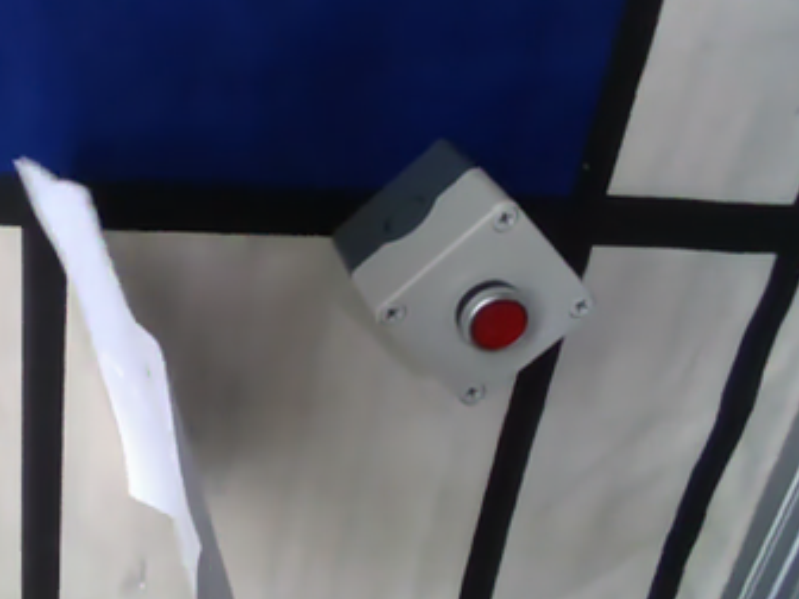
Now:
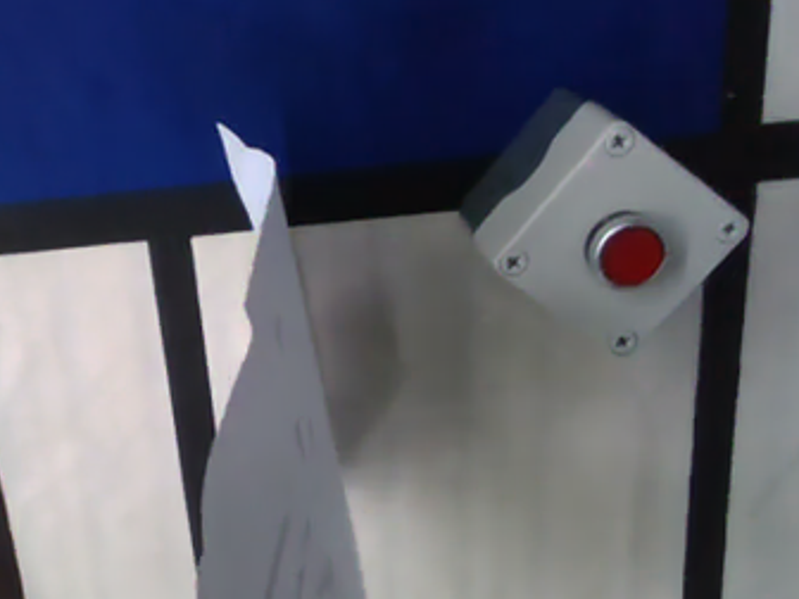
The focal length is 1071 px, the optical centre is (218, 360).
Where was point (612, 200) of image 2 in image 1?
[489, 270]
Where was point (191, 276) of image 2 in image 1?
[61, 268]
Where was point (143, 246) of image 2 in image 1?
[16, 231]
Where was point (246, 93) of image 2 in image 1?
[145, 95]
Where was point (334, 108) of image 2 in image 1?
[230, 123]
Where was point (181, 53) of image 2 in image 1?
[86, 44]
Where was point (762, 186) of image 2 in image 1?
[595, 249]
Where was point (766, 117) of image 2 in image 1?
[612, 190]
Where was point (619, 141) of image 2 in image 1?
[505, 218]
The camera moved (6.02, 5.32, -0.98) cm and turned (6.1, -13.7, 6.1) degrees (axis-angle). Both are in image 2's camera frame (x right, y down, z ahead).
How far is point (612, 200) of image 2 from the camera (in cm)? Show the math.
In image 1: (489, 270)
Lens distortion: small
Without the rotation = (489, 270) rotated by (-6.1, 13.7, -6.1) degrees = (776, 336)
Shift in x = 776 - 612 = 164 px
Pixels from centre = 776 - 218 = 558 px
Depth = (focal length * move right - pixels from centre * move ahead) / shift = (1071 * 6.02 - 558 * (-0.98)) / 164 = (6447.42 - (-546.84)) / 164 = 6994.26 / 164 = 42.6 cm
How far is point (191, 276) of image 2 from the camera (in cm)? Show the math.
In image 1: (61, 268)
Lens distortion: small
Without the rotation = (61, 268) rotated by (-6.1, 13.7, -6.1) degrees = (316, 386)
Shift in x = 316 - 191 = 125 px
Pixels from centre = 316 - 218 = 98 px
Depth = (focal length * move right - pixels from centre * move ahead) / shift = (1071 * 6.02 - 98 * (-0.98)) / 125 = (6447.42 - (-96.04)) / 125 = 6543.46 / 125 = 52.3 cm
